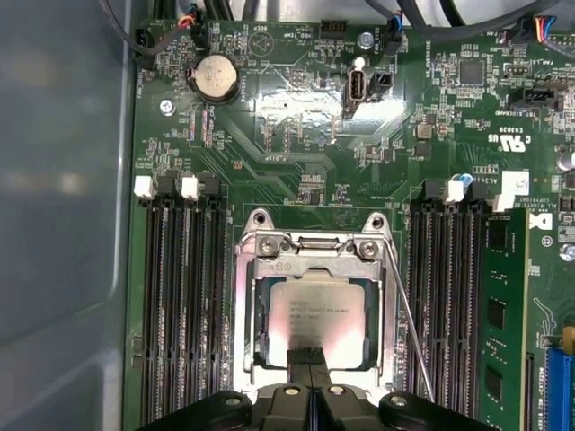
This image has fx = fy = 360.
In camera coordinates, the surface at (x=426, y=293) has a depth of 17 cm.
The distance of the surface at (x=543, y=57) from the surface at (x=345, y=277) is about 14 cm.
From the look of it, the surface at (x=543, y=57) is 17 cm from the camera.
From the look of it, the surface at (x=213, y=144) is 17 cm from the camera.
Going straight from the surface at (x=213, y=144) to the surface at (x=405, y=266) covers 11 cm.
Of the two, the surface at (x=16, y=14) and the surface at (x=345, y=277), the one nearest the camera is the surface at (x=16, y=14).
From the lens, the surface at (x=342, y=175) is about 17 cm away.
